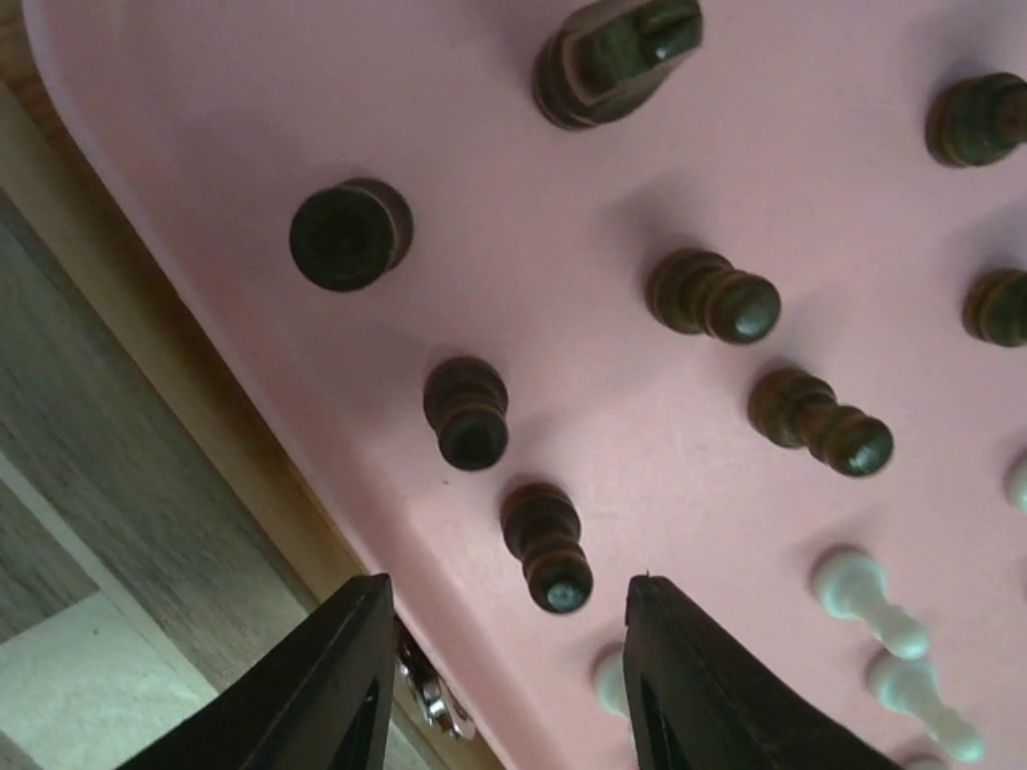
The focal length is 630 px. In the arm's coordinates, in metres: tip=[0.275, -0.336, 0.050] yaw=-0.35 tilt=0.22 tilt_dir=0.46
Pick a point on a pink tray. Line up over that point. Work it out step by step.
Pink tray: at (779, 156)
Going straight down, the gripper lands at: (487, 512)
Offset right in the image ≈ 0.055 m
Offset up in the image ≈ 0.069 m
Image right, in the arm's axes = (cos(yaw), sin(yaw)) = (cos(-0.35), sin(-0.35)) = (0.939, -0.343)
Image up, in the arm's axes = (-sin(yaw), cos(yaw)) = (0.343, 0.939)
Move = offset right × image right + offset up × image up = 0.055 × (0.939, -0.343) + 0.069 × (0.343, 0.939) = (0.075, 0.046) m
Target = tip + move = (0.275, -0.336) + (0.075, 0.046) = (0.350, -0.290) m
Length of the move = √(0.075² + 0.046²) = 0.088 m
Already lined up (within 0.02 m)? 0.088 ≥ 0.02, so no
